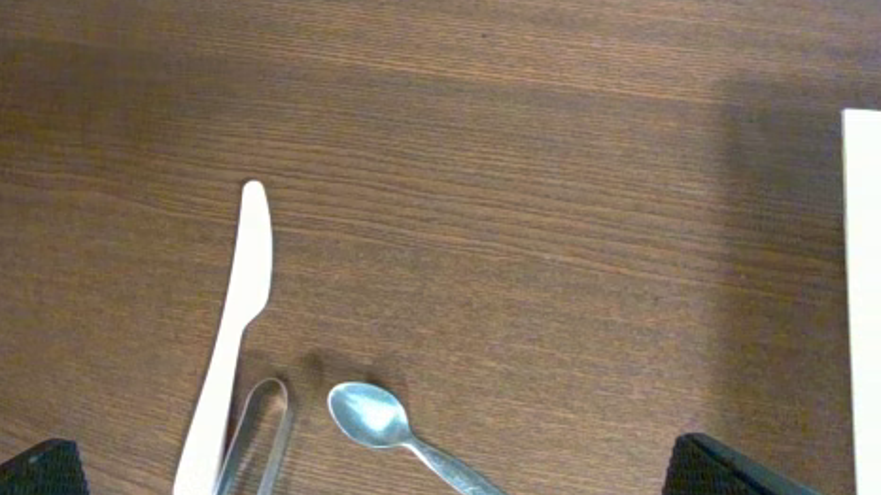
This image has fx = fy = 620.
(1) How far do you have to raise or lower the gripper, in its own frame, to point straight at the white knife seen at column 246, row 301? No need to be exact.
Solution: down by 4 inches
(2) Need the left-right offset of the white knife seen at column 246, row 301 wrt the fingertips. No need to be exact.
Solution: left by 3 inches
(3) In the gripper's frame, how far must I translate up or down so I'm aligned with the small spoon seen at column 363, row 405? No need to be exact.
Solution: down by 5 inches
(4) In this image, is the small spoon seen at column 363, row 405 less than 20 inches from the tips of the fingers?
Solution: yes
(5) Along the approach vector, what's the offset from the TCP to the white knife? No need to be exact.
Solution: about 9 inches
